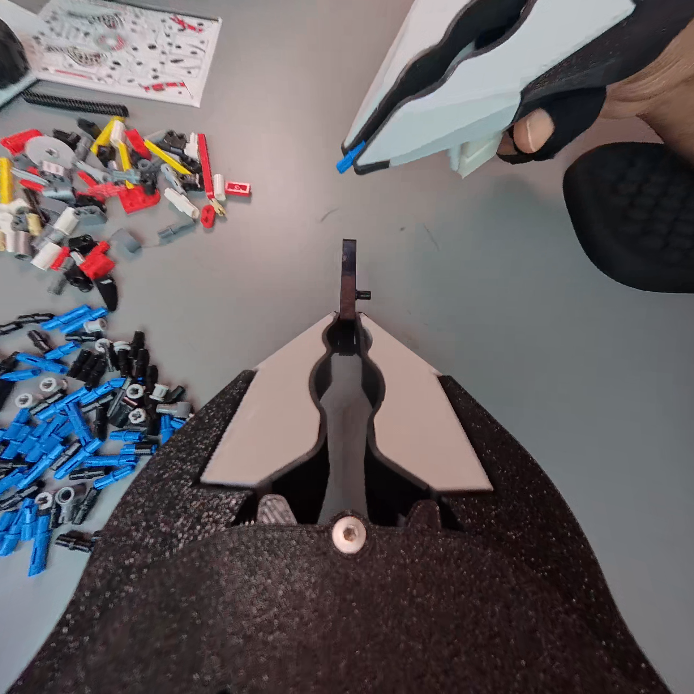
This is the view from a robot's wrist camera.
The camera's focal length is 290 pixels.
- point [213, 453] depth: 2.8 inches
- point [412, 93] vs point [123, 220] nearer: Point [412, 93]
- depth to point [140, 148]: 7.9 inches
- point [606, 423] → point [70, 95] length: 17.1 inches
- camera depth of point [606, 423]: 7.1 inches
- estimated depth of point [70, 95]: 8.5 inches
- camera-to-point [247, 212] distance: 7.9 inches
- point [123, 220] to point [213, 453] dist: 7.8 inches
